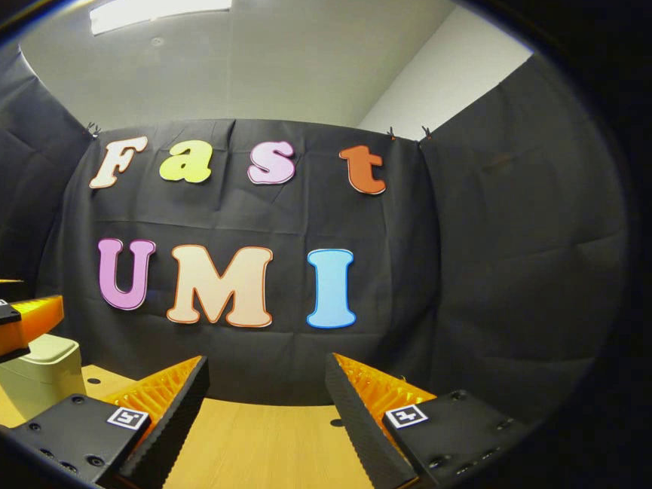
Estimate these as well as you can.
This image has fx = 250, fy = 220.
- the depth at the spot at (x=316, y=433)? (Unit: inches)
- 18.3 inches
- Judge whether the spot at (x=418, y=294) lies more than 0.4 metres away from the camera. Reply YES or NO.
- YES
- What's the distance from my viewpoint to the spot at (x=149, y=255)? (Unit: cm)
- 68.4 centimetres
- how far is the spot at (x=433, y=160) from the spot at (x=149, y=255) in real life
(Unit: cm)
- 123.5 centimetres
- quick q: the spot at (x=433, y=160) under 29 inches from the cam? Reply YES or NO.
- NO
